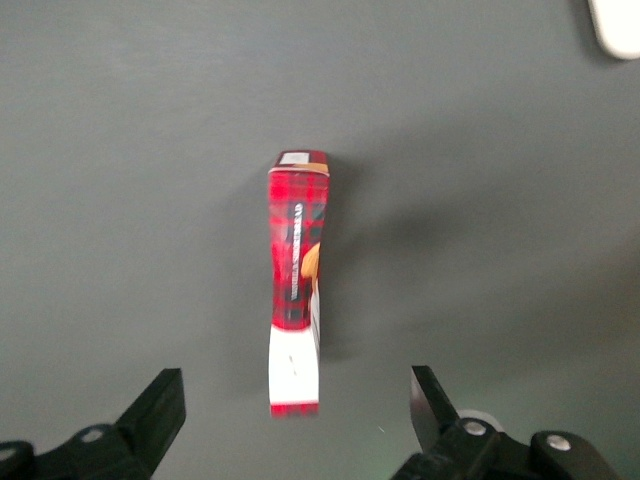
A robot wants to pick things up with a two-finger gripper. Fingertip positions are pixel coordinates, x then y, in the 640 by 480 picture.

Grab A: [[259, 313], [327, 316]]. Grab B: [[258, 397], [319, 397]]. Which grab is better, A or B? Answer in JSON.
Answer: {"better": "A", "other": "off_balance"}

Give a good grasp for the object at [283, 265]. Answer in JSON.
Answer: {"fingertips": [[259, 292], [325, 293]]}

